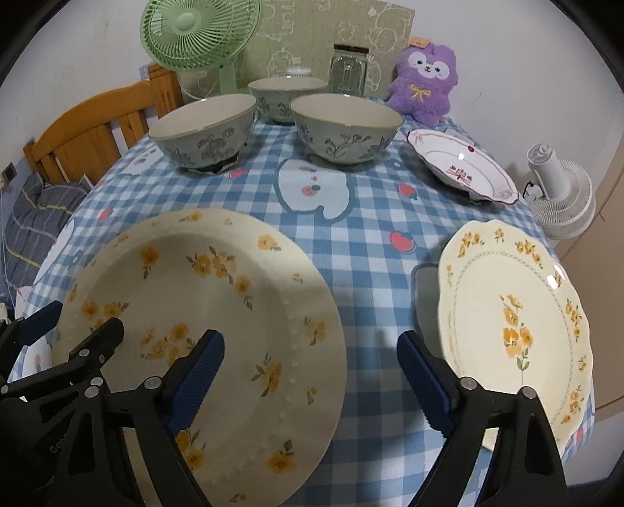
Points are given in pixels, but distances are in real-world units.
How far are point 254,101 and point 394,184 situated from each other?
18.0 cm

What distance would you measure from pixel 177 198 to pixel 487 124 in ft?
2.520

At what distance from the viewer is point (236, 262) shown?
0.149 m

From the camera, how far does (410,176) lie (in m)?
0.265

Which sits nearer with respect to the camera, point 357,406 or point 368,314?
point 357,406

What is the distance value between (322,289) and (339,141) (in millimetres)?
152

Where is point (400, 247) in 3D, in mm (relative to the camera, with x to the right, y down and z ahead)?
(77, -17, 194)

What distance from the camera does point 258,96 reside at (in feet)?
0.910

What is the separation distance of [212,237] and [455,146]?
14.86 inches

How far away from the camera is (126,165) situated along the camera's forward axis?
274mm

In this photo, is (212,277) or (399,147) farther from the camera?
(399,147)

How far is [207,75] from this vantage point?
415 millimetres

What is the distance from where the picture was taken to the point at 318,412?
0.093 meters

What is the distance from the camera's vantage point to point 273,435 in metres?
0.088

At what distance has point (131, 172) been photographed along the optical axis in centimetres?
25.7

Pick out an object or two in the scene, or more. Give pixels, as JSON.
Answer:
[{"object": "orange flower sprig", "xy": [514, 323]}, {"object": "green fan", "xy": [199, 35]}]

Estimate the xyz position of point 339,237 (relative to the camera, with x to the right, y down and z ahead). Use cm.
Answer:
(2.4, -2.5, 19.7)

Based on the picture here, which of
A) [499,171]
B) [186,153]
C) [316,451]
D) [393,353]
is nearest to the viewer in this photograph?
[316,451]
